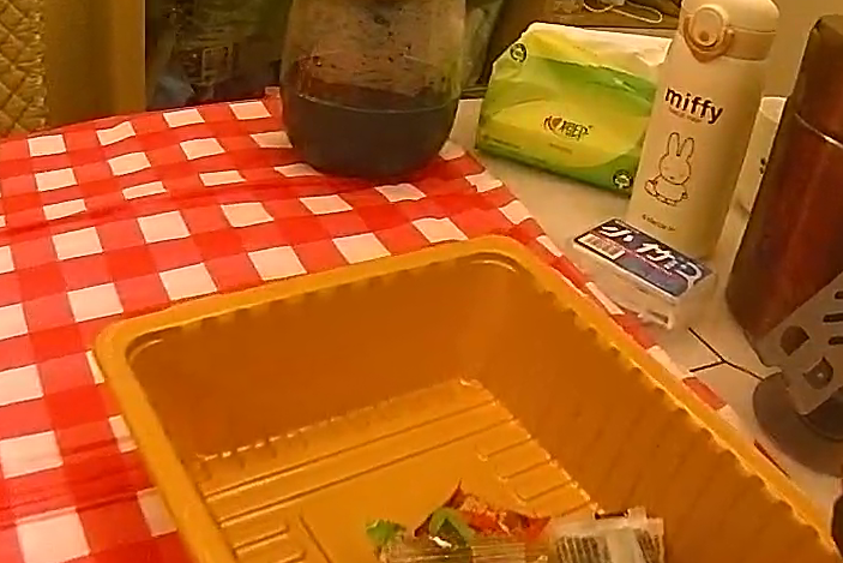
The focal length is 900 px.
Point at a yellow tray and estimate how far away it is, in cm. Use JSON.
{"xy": [297, 411], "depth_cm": 40.3}
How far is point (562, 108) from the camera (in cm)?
64.0
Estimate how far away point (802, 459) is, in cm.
45.3
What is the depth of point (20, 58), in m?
1.02
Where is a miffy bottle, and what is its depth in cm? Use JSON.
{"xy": [703, 102], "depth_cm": 52.0}
